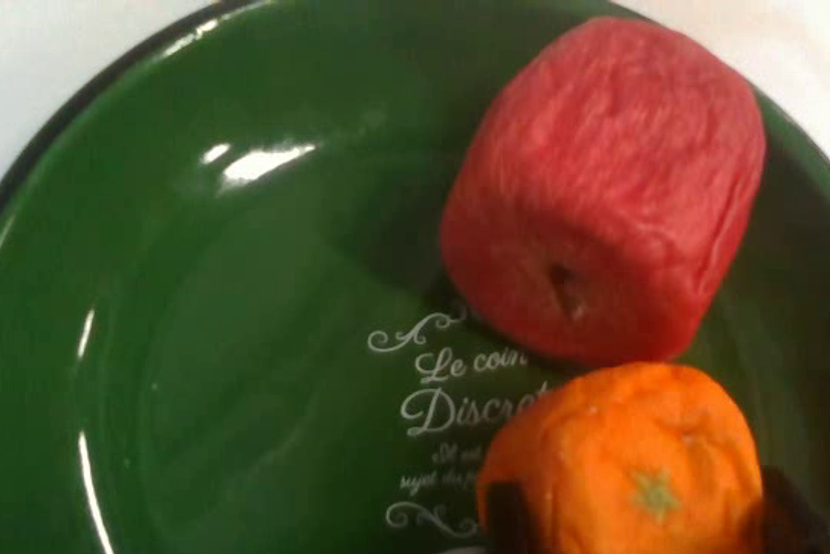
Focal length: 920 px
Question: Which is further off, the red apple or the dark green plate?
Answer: From the camera's viewpoint, the farther of the red apple and the dark green plate is the dark green plate.

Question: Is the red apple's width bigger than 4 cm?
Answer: Yes.

